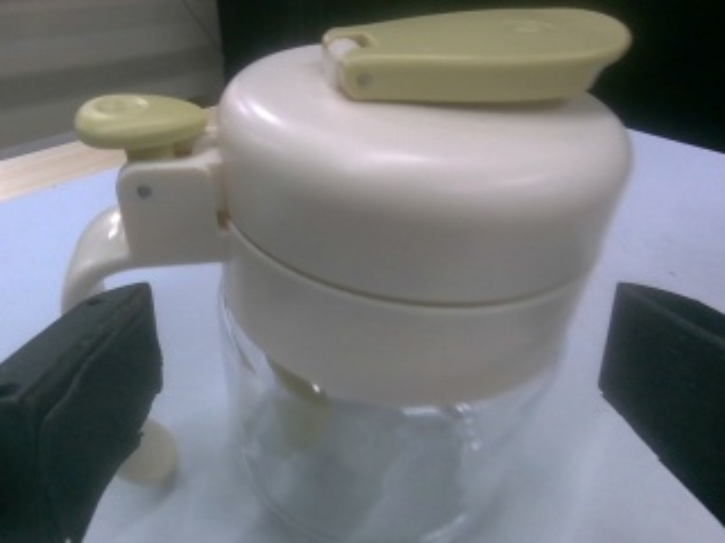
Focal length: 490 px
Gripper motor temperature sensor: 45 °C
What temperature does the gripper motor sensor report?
45 °C
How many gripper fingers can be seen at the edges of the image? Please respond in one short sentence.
There are two gripper fingers visible.
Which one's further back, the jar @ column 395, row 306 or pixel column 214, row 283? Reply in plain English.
That would be pixel column 214, row 283.
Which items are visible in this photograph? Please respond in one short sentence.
A glass container with a cream and green lid and a handle stands on a pale surface between two dark gripper fingers.
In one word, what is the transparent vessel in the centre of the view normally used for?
Storage
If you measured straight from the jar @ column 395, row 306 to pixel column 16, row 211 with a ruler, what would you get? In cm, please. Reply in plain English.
About 25.3 cm, straight-line.
